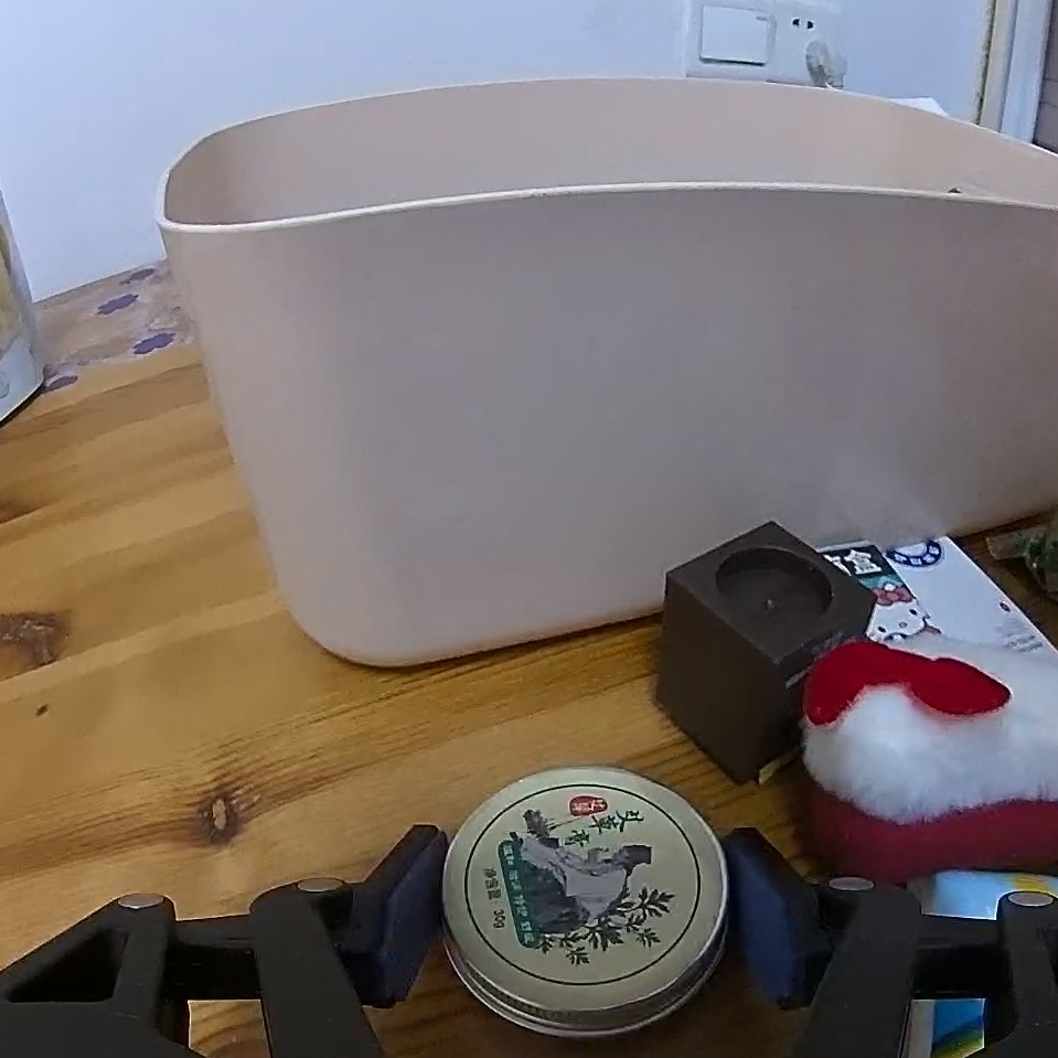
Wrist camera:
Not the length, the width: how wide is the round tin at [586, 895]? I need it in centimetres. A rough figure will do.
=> Somewhere near 5cm.
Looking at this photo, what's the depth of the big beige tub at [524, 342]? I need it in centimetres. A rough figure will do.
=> I'd say 14cm.
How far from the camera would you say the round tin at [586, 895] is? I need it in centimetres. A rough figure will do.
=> The camera is 13cm from the round tin at [586, 895].
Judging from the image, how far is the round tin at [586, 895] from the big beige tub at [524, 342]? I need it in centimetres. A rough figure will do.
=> My estimate is 9cm.
